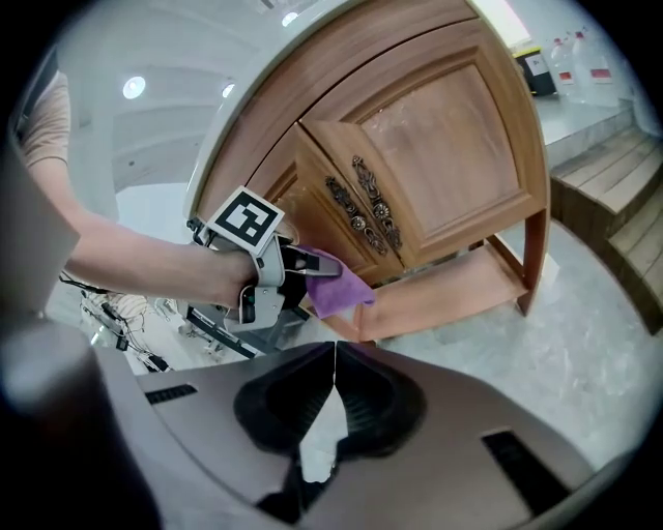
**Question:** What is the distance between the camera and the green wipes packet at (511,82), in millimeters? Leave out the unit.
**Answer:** no green wipes packet in this image

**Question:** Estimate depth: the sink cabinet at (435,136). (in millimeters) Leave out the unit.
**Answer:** 138

